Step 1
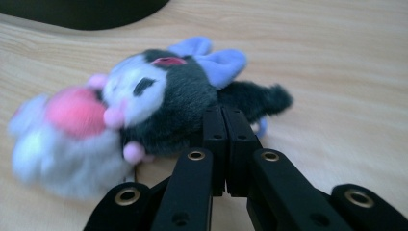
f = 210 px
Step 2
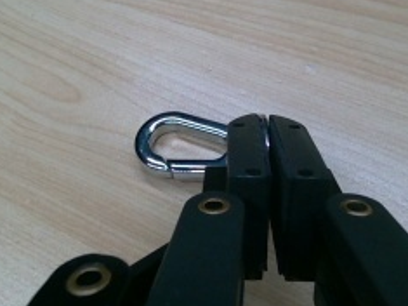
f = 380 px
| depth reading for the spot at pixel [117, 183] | 0.126 m |
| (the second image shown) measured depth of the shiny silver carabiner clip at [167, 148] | 0.130 m |
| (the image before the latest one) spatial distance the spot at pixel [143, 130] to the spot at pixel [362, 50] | 0.188 m |
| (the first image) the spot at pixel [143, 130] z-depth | 0.100 m |
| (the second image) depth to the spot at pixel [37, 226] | 0.123 m |
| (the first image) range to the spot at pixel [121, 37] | 0.196 m |
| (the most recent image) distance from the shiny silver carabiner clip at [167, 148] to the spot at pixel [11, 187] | 0.053 m |
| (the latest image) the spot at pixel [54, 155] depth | 0.134 m |
